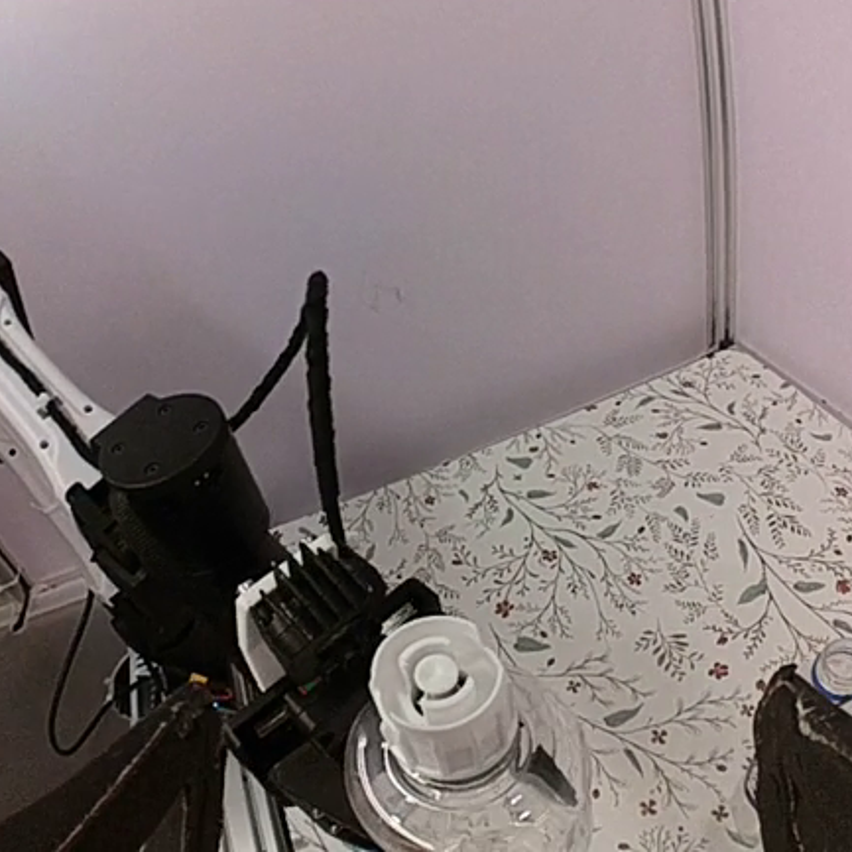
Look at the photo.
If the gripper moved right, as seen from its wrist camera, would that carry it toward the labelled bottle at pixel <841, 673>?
yes
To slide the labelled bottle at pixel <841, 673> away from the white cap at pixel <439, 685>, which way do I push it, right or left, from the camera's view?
right
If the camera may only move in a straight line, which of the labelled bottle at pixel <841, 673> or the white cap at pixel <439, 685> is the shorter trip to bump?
the white cap
